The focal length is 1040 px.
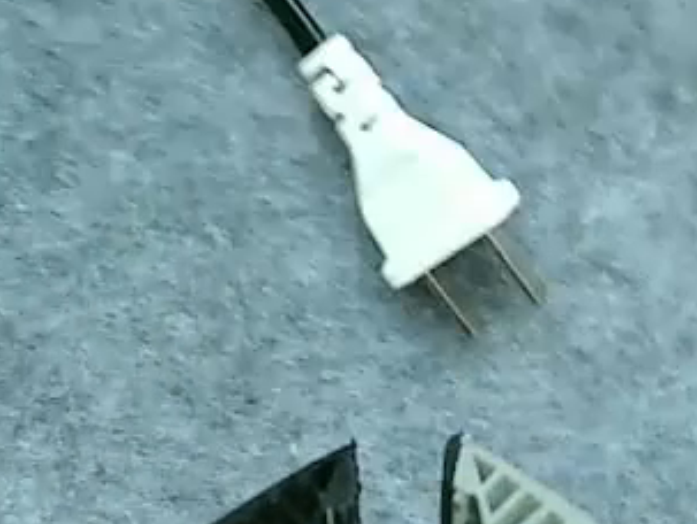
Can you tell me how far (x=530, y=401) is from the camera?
178 mm

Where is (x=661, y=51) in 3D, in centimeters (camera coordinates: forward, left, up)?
(16.0, -4.8, 3.2)

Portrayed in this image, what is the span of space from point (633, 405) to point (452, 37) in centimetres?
6.9

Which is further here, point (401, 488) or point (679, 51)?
point (401, 488)

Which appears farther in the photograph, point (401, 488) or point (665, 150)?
point (401, 488)

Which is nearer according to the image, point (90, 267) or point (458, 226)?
point (458, 226)

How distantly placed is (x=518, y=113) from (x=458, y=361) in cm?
4.4

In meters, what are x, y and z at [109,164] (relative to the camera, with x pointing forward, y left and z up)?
(0.184, 0.041, 0.017)

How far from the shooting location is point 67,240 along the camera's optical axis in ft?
0.62

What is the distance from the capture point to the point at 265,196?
7.08 inches

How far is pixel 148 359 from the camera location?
0.631ft

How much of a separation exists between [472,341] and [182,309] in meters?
0.05

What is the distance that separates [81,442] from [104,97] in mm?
65

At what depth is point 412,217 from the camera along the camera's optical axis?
16.1 cm

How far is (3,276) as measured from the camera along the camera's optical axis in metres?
0.19

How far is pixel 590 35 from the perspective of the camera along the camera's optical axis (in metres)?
0.16

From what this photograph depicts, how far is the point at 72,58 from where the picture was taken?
0.18 metres

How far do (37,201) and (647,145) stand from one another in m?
0.10

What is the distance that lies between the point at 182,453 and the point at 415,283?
5.6 cm

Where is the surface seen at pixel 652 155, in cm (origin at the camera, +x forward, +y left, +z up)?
(16.4, -4.8, 1.7)

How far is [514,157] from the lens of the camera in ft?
0.55
